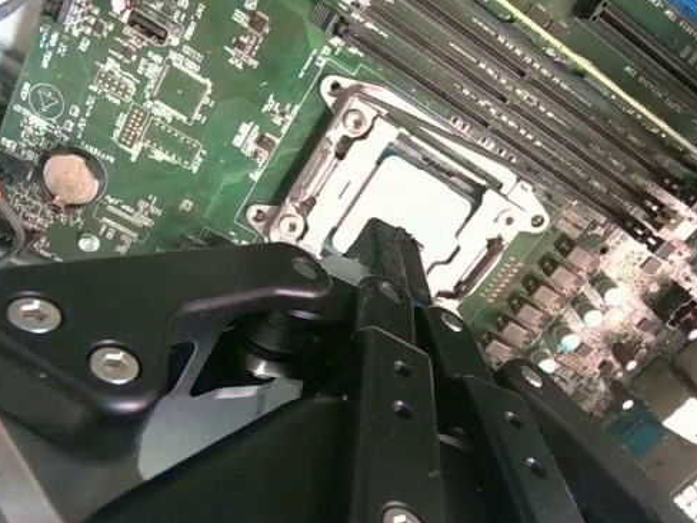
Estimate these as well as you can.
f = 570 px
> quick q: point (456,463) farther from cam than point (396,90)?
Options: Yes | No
No
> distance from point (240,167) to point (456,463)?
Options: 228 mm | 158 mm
158 mm
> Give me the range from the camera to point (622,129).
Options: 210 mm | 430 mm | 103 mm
210 mm
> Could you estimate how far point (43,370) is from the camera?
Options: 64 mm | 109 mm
64 mm
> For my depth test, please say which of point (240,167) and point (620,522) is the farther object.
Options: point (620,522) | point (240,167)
point (240,167)
